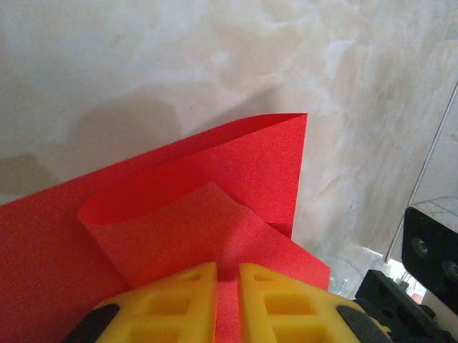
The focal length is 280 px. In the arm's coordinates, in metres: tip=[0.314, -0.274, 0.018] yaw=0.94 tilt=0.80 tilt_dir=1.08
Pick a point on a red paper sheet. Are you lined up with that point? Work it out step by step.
Red paper sheet: at (215, 164)
Going straight down, the gripper lands at: (226, 276)
Error right in the picture ~ -0.004 m
Error up in the picture ~ 0.040 m
Picture right, in the arm's axes = (cos(yaw), sin(yaw)) = (cos(0.94), sin(0.94)) = (0.590, 0.808)
Picture up, in the arm's axes = (-sin(yaw), cos(yaw)) = (-0.808, 0.590)
Move = error right * picture right + error up * picture up = -0.004 * (0.590, 0.808) + 0.040 * (-0.808, 0.590) = (-0.035, 0.020) m
New position = tip + move = (0.314, -0.274) + (-0.035, 0.020) = (0.279, -0.254) m
Length of the move = sqrt((-0.035)**2 + 0.020**2) = 0.040 m
Lined up (within 0.02 m)? 0.040 >= 0.02, so no
